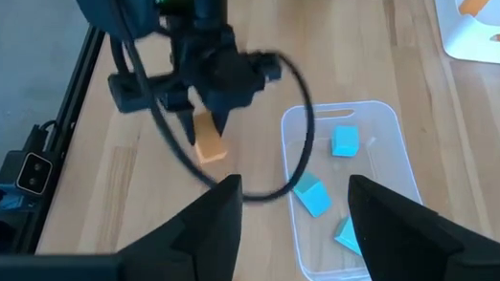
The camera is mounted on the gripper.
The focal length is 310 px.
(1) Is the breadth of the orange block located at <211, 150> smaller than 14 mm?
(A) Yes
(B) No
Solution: (B) No
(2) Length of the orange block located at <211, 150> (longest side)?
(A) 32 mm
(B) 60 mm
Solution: (B) 60 mm
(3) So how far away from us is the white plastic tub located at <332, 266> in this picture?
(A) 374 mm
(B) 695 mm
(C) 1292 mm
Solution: (A) 374 mm
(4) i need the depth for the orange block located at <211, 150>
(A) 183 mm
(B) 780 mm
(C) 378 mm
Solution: (C) 378 mm
